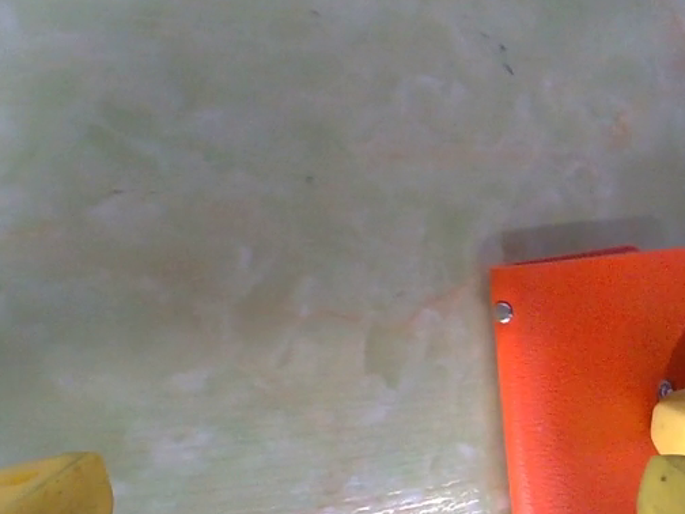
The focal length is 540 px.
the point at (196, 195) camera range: 14.6 cm.
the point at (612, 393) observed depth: 16.9 cm.
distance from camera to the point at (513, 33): 17.7 cm.
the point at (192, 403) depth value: 14.5 cm.
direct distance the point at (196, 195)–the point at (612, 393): 14.3 cm.
